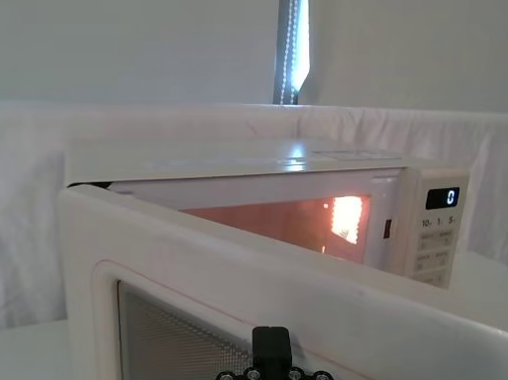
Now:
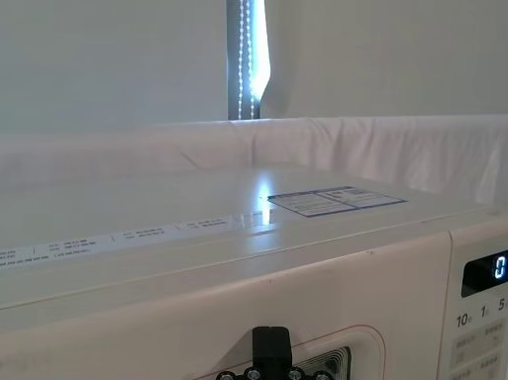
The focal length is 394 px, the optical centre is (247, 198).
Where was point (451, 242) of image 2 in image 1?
[418, 175]
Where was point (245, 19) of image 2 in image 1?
[292, 26]
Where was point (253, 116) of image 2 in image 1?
[292, 102]
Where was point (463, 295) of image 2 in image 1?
[427, 208]
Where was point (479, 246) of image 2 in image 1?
[437, 181]
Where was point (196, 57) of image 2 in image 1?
[252, 54]
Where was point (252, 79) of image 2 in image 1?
[293, 73]
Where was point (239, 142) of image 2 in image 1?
[288, 121]
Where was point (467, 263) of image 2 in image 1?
[430, 190]
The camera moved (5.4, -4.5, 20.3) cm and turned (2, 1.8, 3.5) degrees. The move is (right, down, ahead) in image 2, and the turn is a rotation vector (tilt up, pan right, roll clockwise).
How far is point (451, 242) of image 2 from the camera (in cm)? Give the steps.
In image 1: (418, 175)
Lens distortion: small
Without the rotation = (418, 175) rotated by (-2, -1.8, -3.5) degrees = (402, 179)
Shift in y = 179 − 242 = -63 px
Pixels from centre = 179 − 198 = -19 px
Depth = (focal length × move down − pixels from centre × move ahead) / shift = (394 × (-4.5) − (-19) × 20.3) / (-63) = (-1773 − (-385.7)) / (-63) = -1387.3 / (-63) = 22.0 cm
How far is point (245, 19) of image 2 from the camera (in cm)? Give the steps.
In image 1: (292, 26)
Lens distortion: small
Without the rotation = (292, 26) rotated by (-2, -1.8, -3.5) degrees = (269, 41)
Shift in x = 269 − 245 = 24 px
Pixels from centre = 269 − 247 = 22 px
Depth = (focal length × move right − pixels from centre × move ahead) / shift = (394 × 5.4 − 22 × 20.3) / 24 = (2127.6 − 446.6) / 24 = 1681 / 24 = 70.0 cm
